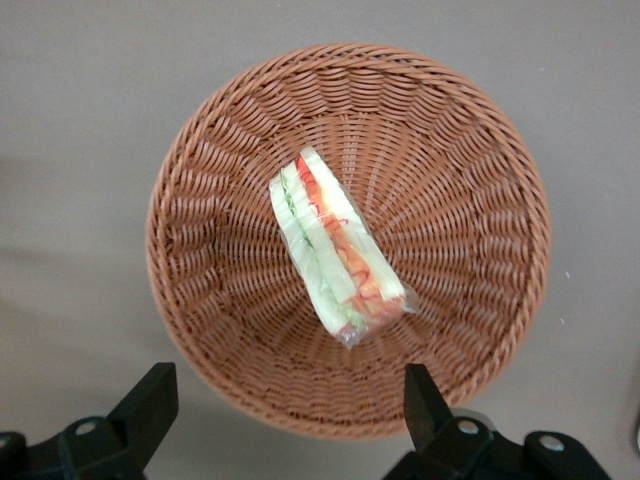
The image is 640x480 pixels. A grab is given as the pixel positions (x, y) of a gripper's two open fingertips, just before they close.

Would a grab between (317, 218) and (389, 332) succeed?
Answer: Yes

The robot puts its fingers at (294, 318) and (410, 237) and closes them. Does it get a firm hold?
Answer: Yes

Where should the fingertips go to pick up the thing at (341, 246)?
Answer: [[276, 290], [404, 226]]

